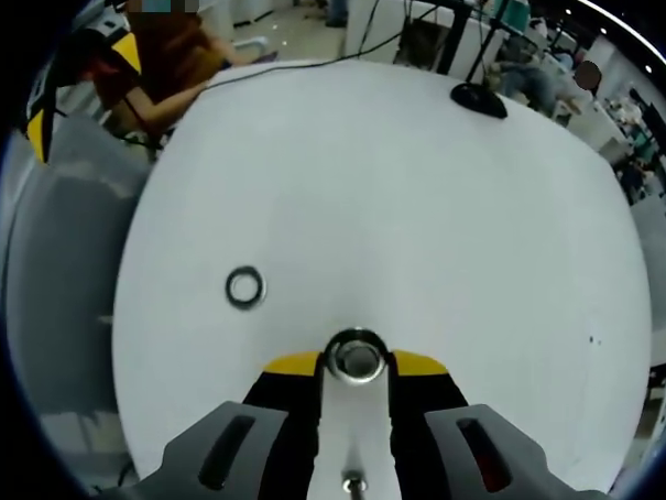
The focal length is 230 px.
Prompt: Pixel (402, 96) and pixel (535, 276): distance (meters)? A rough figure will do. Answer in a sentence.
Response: I'd say 0.29 m.

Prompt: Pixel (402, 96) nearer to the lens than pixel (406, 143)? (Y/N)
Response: N.

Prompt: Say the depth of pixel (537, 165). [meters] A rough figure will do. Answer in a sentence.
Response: That's 0.24 m.

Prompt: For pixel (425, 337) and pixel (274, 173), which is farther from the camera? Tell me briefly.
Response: Pixel (274, 173), I'd say.

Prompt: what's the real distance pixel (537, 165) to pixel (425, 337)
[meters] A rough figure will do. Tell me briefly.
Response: About 0.33 m.

